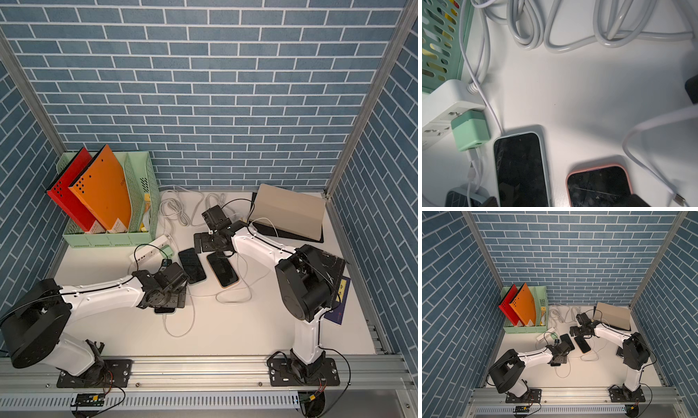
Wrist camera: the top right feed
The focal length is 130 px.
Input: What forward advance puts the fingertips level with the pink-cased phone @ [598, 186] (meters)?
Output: The pink-cased phone @ [598, 186]: 0.049 m.
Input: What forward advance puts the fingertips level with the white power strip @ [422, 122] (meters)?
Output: The white power strip @ [422, 122]: 0.098 m.
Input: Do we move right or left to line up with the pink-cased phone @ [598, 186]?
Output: The answer is right.
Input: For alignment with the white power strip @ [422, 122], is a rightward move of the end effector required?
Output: No.
